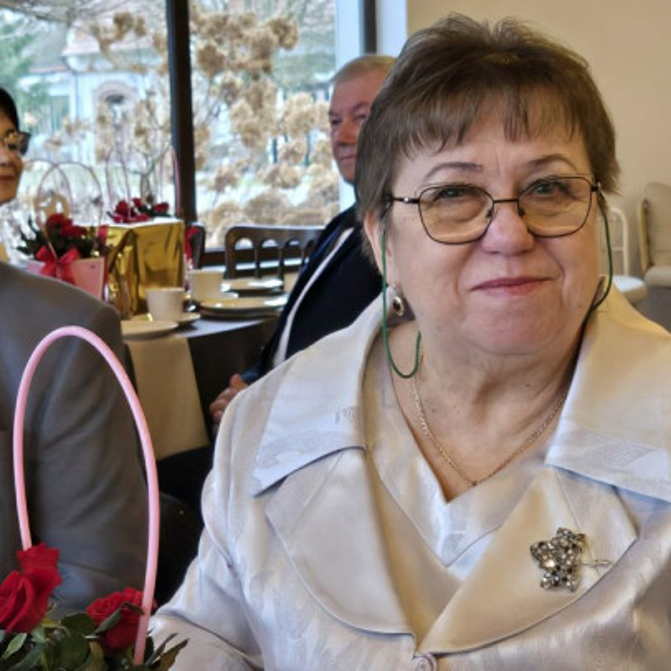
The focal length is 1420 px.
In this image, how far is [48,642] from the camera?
87cm

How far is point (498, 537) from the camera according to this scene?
4.52 feet

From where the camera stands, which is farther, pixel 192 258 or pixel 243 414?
pixel 192 258

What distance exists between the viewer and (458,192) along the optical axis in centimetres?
148

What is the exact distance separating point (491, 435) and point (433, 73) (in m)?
0.39

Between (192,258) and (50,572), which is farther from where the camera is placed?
(192,258)

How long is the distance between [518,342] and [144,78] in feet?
18.1

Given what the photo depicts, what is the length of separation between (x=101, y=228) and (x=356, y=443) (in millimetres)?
2779

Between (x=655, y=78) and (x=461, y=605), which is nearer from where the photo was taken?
(x=461, y=605)

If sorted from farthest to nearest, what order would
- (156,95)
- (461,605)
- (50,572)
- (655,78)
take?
(655,78) → (156,95) → (461,605) → (50,572)

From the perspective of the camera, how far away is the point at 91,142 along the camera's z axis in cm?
657

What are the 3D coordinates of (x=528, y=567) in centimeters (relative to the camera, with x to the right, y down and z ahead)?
(18, 22, 136)

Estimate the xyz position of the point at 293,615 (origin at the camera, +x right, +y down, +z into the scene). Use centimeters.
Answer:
(-4, 28, 141)

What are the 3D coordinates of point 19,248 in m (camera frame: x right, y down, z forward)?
(-0.88, -0.24, 3.90)

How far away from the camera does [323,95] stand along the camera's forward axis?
24.0 ft

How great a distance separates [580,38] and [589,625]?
7.00 m

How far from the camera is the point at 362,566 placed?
55.6 inches

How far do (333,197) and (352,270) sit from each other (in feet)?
13.2

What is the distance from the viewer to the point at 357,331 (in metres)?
1.64

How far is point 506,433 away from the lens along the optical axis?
1.52 metres

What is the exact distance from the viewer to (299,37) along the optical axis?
24.0ft

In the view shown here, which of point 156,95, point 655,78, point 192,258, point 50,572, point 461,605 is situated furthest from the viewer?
point 655,78

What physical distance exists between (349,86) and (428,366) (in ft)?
8.56
